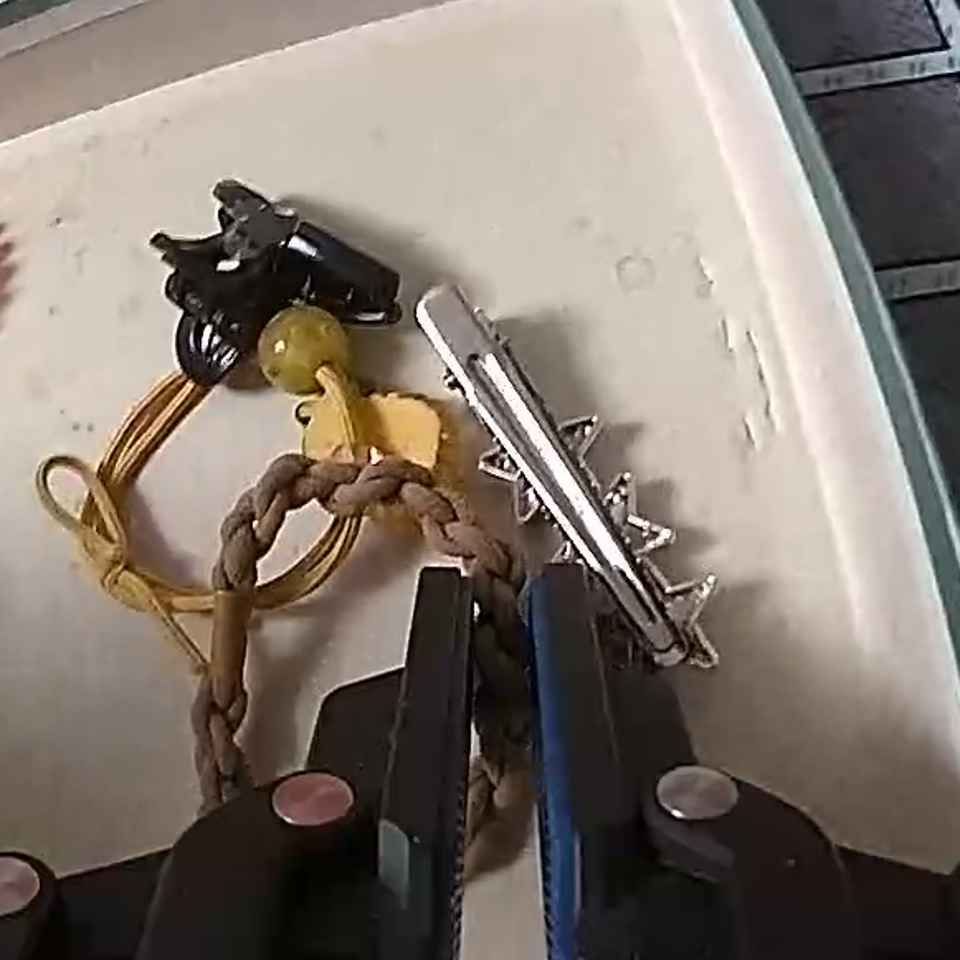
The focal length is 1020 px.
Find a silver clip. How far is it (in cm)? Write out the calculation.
Location: (539, 451)
Edge pixels: (427, 293), (708, 669)
Span in the image = √((708 - 427)² + (669 - 293)²) = 469 px
Actual span ≈ 6.7 cm
Depth = focal length · actual span / span in the image = 1020 · 6.7 / 469 = 14.6 cm
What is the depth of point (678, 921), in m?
0.065
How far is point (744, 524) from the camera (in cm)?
13.2
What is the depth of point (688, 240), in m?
0.156
